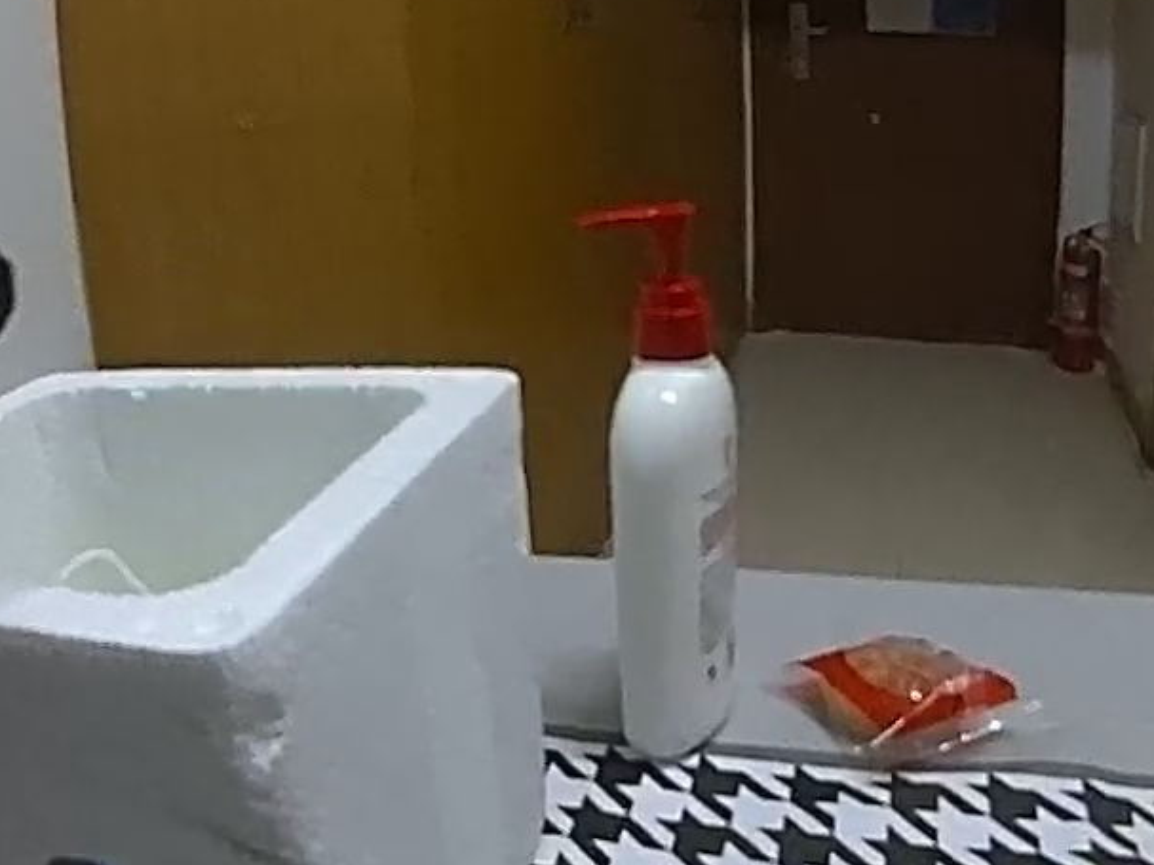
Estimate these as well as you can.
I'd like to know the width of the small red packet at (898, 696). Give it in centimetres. About 7.5 centimeters across.
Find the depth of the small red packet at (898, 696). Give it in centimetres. Looks like 42.7 centimeters.
